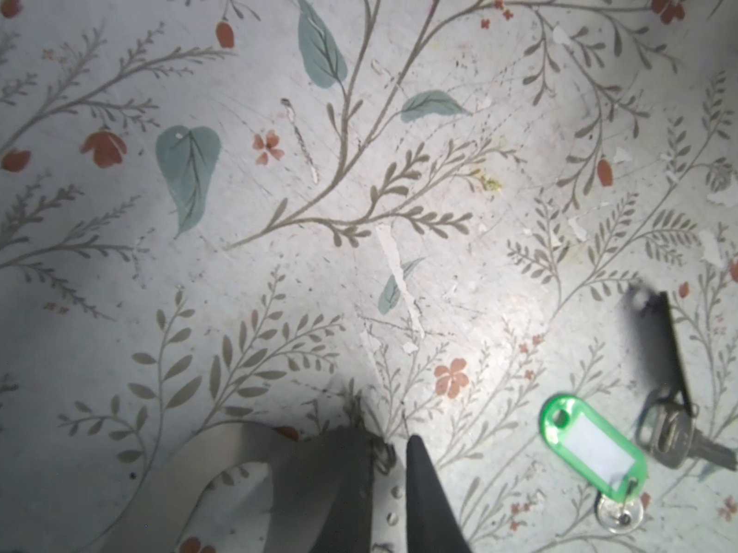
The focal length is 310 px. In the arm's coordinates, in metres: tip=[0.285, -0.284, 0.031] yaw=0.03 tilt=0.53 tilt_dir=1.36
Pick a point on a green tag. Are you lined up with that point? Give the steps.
Green tag: at (583, 438)
Spot straight below the gripper: (378, 429)
Gap right in the picture ≈ 0.083 m
Gap up in the picture ≈ -0.007 m
Picture right, in the arm's axes = (cos(yaw), sin(yaw)) = (cos(0.03), sin(0.03)) = (1.000, 0.030)
Picture up, in the arm's axes = (-sin(yaw), cos(yaw)) = (-0.030, 1.000)
Move = gap right · picture right + gap up · picture up = 0.083 · (1.000, 0.030) + (-0.007) · (-0.030, 1.000) = (0.083, -0.005) m
Target = tip + move = (0.285, -0.284) + (0.083, -0.005) = (0.368, -0.289) m
Length of the move = √(0.083² + (-0.005)²) = 0.083 m
Lined up (within 0.02 m)? 0.083 ≥ 0.02, so no
